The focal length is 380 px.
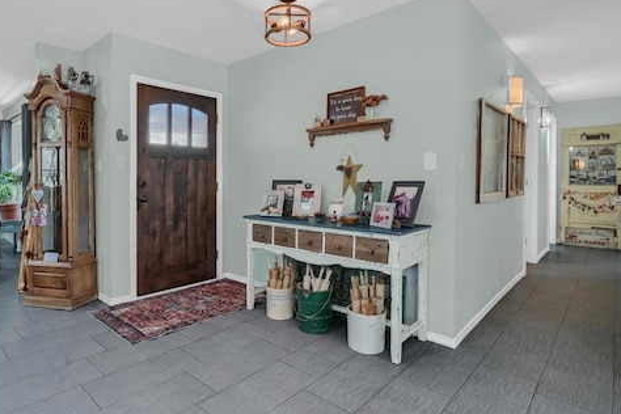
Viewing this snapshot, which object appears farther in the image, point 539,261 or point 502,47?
point 539,261

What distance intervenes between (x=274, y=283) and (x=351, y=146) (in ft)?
4.30

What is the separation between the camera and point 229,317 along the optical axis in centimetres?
313

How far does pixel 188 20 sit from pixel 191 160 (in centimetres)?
143

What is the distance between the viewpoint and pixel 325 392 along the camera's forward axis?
7.03 ft

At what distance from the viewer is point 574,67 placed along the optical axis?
461 centimetres

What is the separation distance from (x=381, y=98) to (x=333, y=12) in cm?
78

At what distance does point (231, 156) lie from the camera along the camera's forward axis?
13.6 ft

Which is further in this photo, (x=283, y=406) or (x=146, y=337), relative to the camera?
(x=146, y=337)

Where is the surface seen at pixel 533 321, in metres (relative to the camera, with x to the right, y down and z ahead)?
(1.77, 0.90, 3.28)

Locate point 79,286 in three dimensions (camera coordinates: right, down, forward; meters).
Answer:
(-2.09, 0.71, 3.26)

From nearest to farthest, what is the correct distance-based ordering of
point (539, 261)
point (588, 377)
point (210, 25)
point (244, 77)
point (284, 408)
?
point (284, 408), point (588, 377), point (210, 25), point (244, 77), point (539, 261)

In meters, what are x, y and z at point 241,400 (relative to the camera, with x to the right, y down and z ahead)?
(-0.37, 1.00, 2.02)

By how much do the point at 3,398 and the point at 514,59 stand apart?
4.93 meters

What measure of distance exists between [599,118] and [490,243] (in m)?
4.59

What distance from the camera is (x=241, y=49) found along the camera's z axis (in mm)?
3649

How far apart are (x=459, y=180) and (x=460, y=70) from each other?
2.52 feet

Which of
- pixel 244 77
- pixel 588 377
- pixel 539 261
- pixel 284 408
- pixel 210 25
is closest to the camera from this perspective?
pixel 284 408

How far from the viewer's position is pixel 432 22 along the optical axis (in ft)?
8.77

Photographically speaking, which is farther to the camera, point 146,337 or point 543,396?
point 146,337

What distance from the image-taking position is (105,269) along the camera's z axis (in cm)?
337

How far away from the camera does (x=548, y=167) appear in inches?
238

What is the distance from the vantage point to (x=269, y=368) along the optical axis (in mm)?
2356
